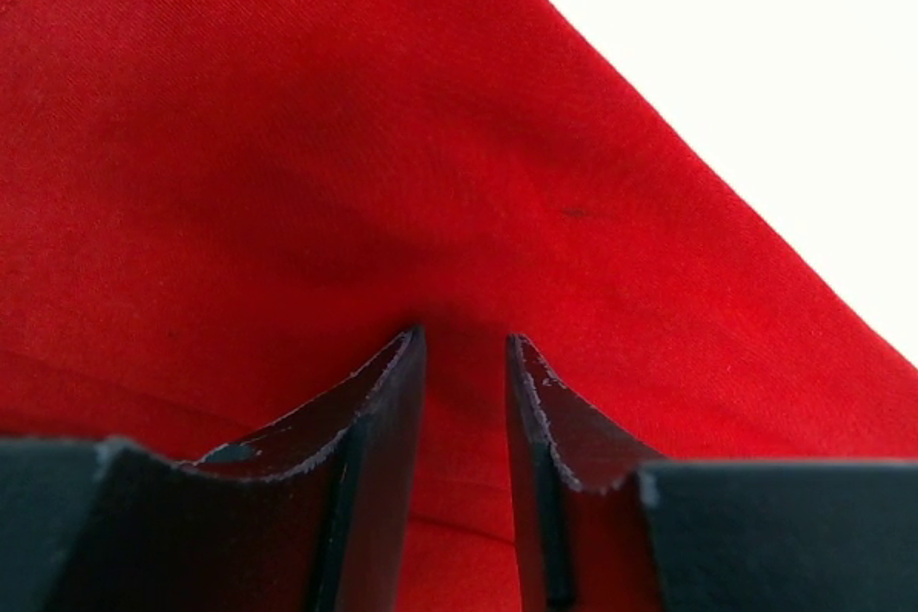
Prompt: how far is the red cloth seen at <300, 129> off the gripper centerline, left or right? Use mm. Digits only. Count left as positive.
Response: 33

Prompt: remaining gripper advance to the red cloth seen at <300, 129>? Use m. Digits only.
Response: 0.021

